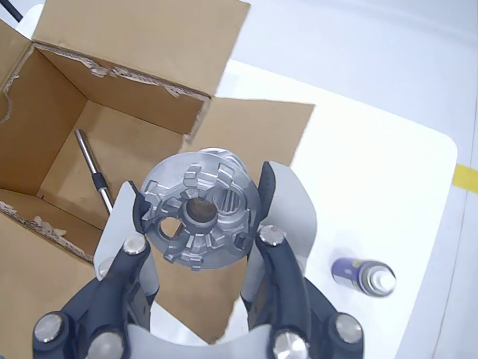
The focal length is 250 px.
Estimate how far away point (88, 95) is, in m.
0.483
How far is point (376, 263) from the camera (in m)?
0.287
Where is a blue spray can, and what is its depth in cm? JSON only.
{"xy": [363, 276], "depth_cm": 29.2}
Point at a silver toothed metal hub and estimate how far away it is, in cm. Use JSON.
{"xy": [200, 215], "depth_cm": 13.2}
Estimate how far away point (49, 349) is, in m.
0.063
